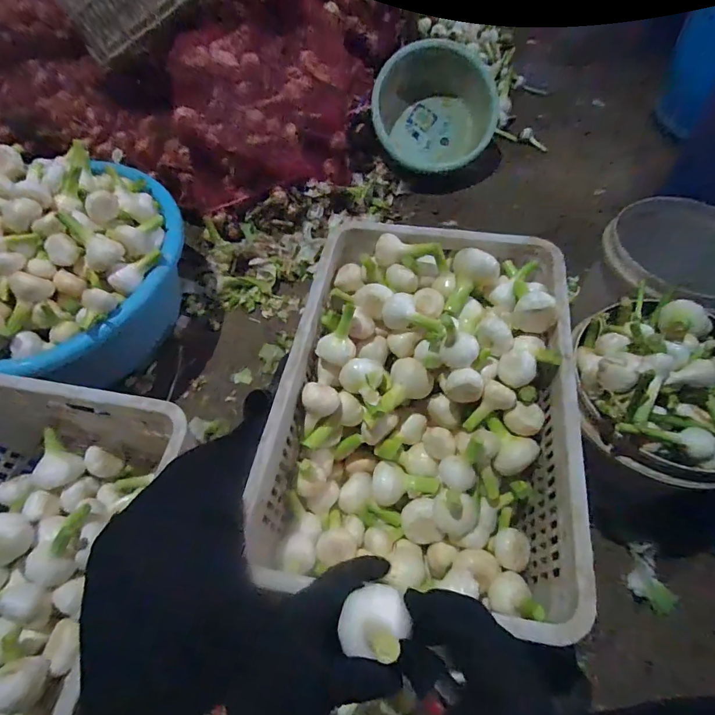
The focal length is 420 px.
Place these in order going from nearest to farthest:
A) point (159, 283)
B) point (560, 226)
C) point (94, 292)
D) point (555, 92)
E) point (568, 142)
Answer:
point (94, 292)
point (159, 283)
point (560, 226)
point (568, 142)
point (555, 92)

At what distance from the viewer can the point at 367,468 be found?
624 mm

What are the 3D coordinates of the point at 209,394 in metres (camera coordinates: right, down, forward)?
(-0.301, 0.075, 0.859)

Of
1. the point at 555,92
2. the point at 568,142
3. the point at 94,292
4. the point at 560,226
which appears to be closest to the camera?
the point at 94,292

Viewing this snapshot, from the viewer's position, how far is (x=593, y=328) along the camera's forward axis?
1.964 ft

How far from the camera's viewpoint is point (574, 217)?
1.10 metres

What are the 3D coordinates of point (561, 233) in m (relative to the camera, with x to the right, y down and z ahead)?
(0.518, -0.314, 1.072)

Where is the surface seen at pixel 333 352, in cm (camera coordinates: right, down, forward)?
(-3.3, -0.7, 57.4)

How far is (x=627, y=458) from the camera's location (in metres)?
0.51

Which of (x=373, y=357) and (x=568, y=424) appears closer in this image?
(x=568, y=424)

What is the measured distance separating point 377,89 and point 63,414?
1039 mm

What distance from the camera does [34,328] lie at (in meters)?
0.67

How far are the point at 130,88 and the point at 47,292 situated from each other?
0.67m

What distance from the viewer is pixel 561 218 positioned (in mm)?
1099

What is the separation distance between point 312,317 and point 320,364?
0.233ft

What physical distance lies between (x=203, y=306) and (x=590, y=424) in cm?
79.5

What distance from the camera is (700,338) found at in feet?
1.87

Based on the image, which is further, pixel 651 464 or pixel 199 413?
pixel 199 413

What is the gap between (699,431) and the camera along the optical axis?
1.609 ft

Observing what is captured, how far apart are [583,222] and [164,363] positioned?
106.8 centimetres

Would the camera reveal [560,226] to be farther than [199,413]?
Yes

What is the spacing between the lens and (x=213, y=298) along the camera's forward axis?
0.96 metres

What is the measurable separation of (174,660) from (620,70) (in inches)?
75.88
